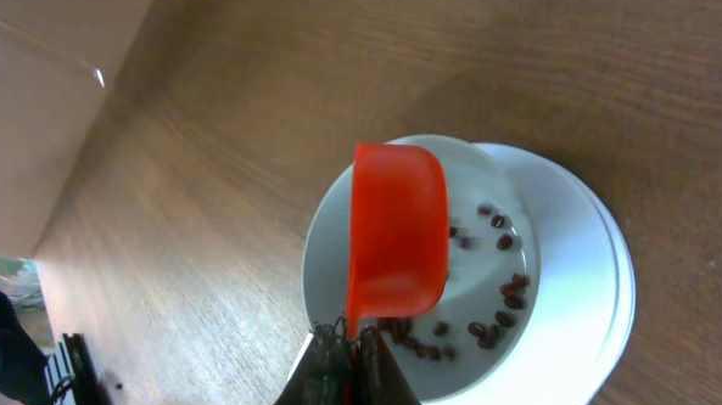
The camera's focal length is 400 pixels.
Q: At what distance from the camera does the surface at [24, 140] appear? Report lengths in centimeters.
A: 71.7
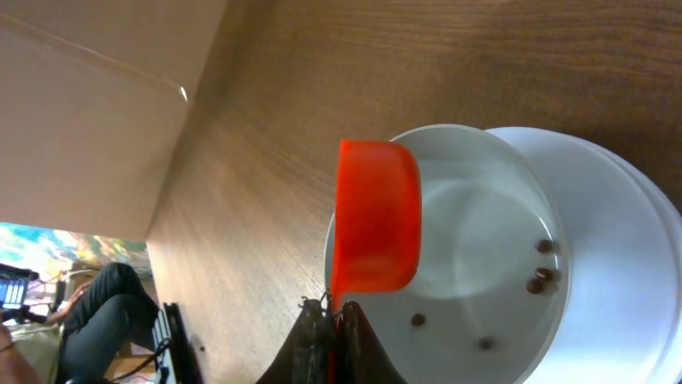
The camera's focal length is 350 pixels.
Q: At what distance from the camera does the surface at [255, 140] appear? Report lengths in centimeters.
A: 50.7
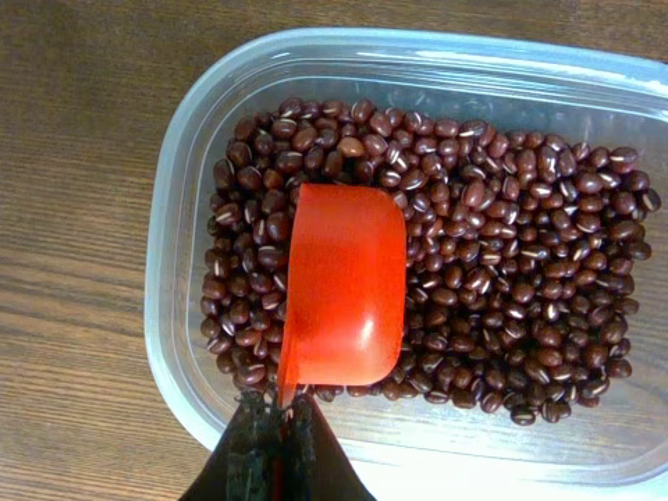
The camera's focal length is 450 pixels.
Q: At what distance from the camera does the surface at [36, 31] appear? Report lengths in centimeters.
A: 17.4
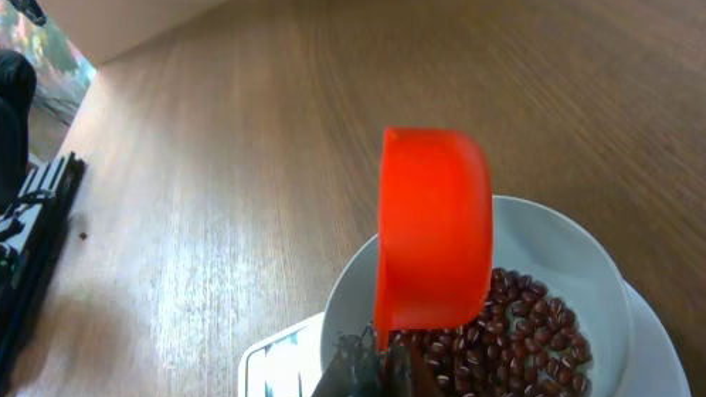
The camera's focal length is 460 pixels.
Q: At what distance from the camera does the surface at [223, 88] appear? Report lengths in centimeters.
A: 60.8
